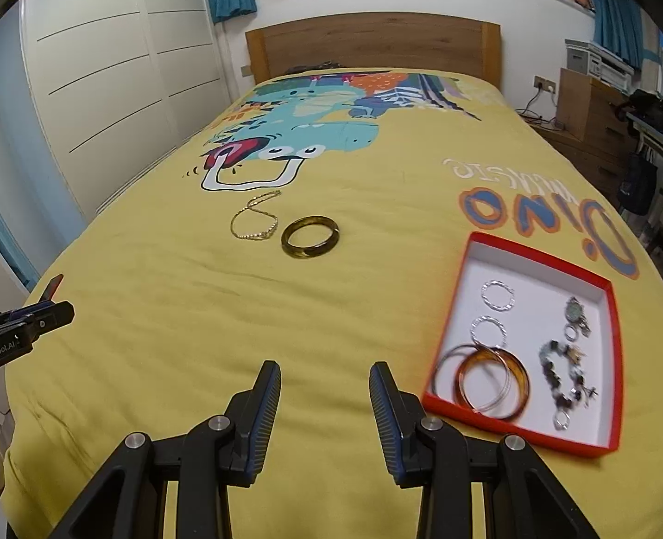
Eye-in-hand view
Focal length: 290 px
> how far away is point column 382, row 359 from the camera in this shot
0.246 meters
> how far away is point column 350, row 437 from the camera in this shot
0.198 meters
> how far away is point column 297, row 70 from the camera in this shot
1.477 meters
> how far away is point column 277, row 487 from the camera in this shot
0.172 meters
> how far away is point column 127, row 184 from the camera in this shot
1.073 meters
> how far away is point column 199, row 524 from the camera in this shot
0.035 meters
